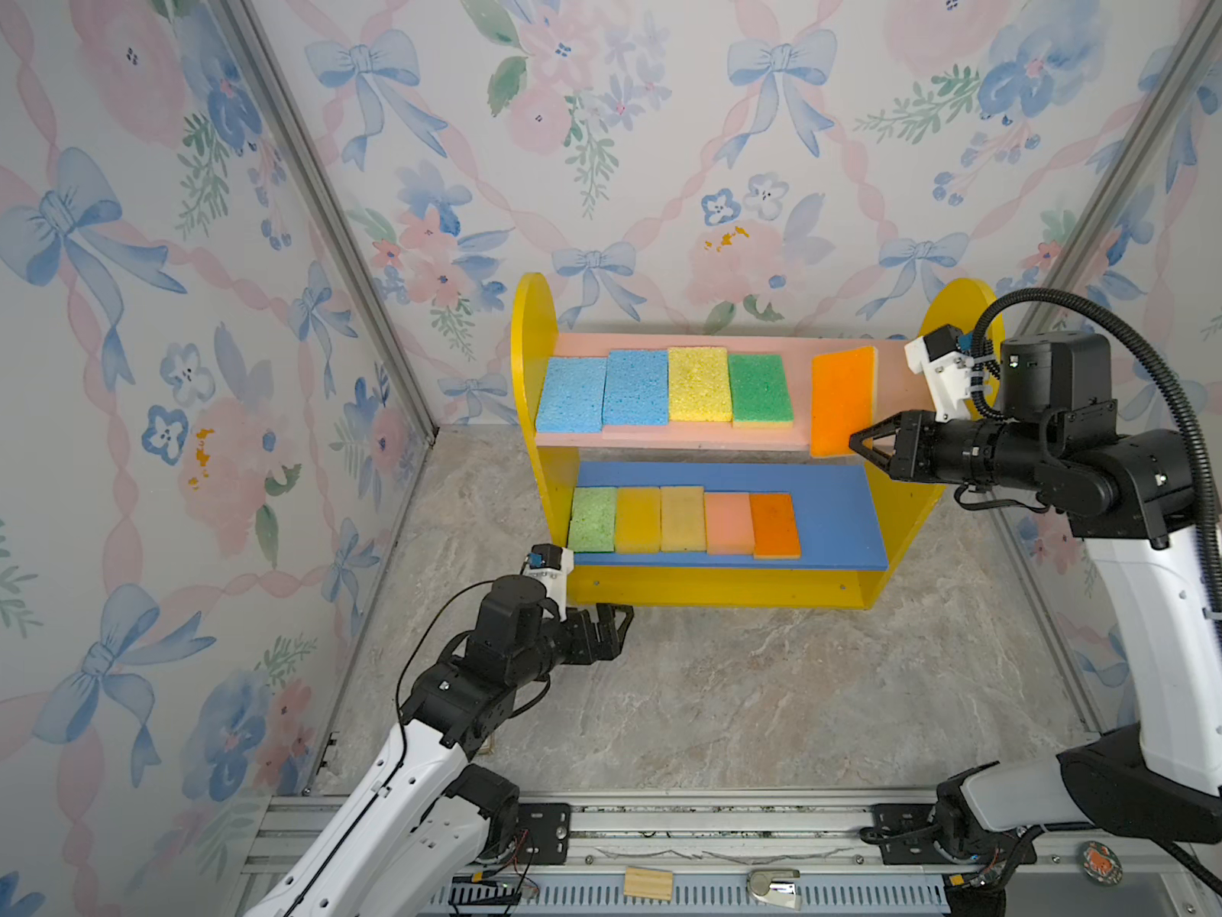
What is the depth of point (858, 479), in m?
0.962
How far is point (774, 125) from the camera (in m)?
0.826
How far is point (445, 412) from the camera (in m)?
1.242
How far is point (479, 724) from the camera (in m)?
0.528
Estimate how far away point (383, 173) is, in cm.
86.4
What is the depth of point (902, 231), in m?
0.944
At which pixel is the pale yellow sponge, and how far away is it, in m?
(682, 507), 0.898 m
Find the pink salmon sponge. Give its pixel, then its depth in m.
(730, 523), 0.870 m
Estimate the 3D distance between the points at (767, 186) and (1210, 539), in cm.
75.0
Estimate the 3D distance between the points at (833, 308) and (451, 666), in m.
0.871
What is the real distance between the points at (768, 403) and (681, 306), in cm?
45.3
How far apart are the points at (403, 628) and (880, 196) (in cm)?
103.6
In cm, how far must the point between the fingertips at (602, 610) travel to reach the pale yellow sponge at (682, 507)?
21.3
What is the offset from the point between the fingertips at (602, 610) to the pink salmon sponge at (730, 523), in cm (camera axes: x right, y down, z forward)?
18.5, -11.3, 9.2
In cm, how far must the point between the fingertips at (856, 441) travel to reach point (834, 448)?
2.4
